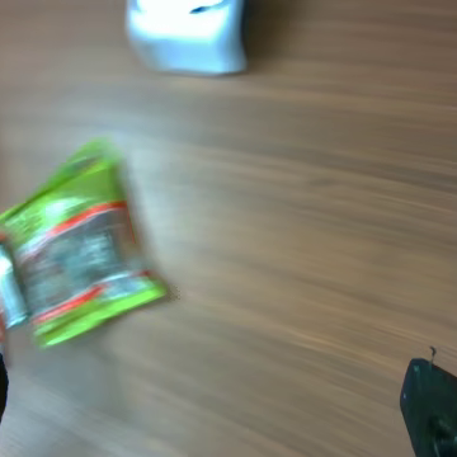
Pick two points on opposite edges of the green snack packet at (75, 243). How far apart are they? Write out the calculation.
True span ≈ 15.3 cm
Endpoints: (50, 178), (105, 319)
Span in the image = √((105 - 50)² + (319 - 178)²) = 151 px
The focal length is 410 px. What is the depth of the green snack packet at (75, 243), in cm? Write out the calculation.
Depth = focal length · true span / span in the image = 410 · 15.3 / 151 = 41.5 cm
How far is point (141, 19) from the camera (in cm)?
36.9
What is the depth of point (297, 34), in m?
0.38
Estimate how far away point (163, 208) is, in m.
0.41
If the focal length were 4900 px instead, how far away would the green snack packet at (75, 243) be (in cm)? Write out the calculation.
Depth = focal length · true span / span in the image = 4900 · 15.3 / 151 = 496.5 cm
